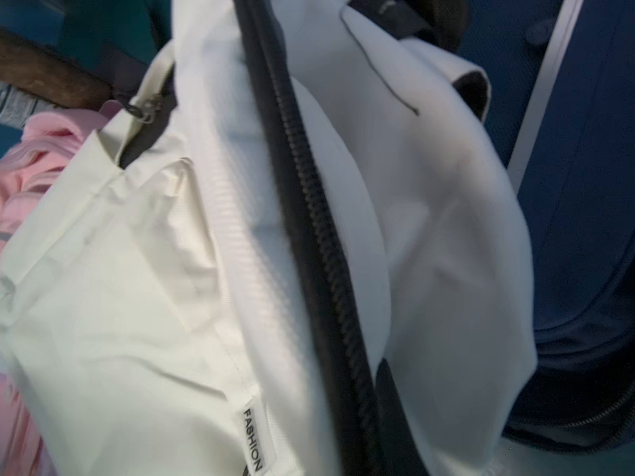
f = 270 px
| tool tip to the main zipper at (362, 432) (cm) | 3.7 |
